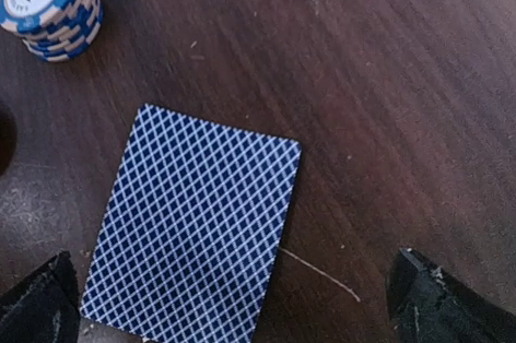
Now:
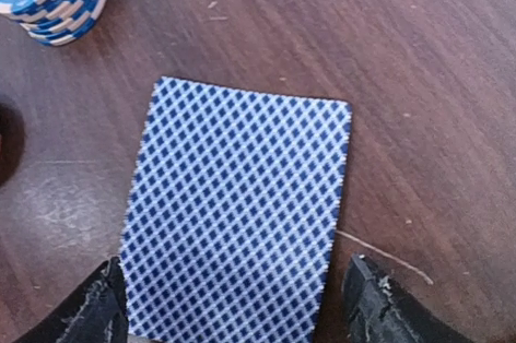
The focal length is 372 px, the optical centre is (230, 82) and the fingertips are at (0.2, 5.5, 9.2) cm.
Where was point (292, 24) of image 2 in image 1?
[260, 70]
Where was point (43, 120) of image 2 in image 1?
[34, 128]
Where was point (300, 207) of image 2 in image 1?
[250, 225]
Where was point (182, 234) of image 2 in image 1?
[149, 239]
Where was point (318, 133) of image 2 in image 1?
[272, 166]
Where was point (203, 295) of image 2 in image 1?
[163, 292]
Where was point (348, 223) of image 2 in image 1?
[290, 242]
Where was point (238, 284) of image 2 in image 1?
[194, 285]
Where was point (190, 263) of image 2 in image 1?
[154, 264]
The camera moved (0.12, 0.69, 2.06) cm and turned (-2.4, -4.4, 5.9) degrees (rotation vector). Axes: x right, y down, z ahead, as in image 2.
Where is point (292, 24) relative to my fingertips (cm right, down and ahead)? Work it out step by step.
Same point in image 1: (260, 70)
Lens distortion: small
Corrected for the turn = (260, 70) rotated by (2.4, 4.4, -5.9) degrees = (287, 50)
Shift in y = 50 − 24 = 26 px
Pixels from centre = 50 − 82 = -32 px
Depth = (focal length × move down − pixels from centre × move ahead) / shift = (372 × 0.69 − (-32) × 2.06) / 26 = (256.68 − (-65.92)) / 26 = 322.6 / 26 = 12.4 cm
Right of the camera = (x − centre x) × depth / focal length = (292 − 230) × 12.4 / 372 = 2.1 cm
Down from the camera = (y − centre y) × depth / focal length = (24 − 82) × 12.4 / 372 = -1.9 cm
From the fingertips = (right, down, depth) − fingertips = (2.1, -1.9, 12.4) − (0.2, 5.5, 9.2) = (1.9, -7.4, 3.2) cm
Would closing now pinch that exact spot? no
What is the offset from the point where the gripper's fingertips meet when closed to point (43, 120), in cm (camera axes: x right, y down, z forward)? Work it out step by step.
Same point in image 1: (34, 128)
Lens distortion: too large to triangulate
Depth by eye ≈ 12.7 cm
Right of the camera ≈ -7.0 cm
Down from the camera ≈ 1.4 cm
From the fingertips = (right, down, depth) − fingertips = (-7.0, 1.4, 12.7) − (0.2, 5.5, 9.2) = (-7.2, -4.1, 3.5) cm
Would closing now pinch that exact spot? no
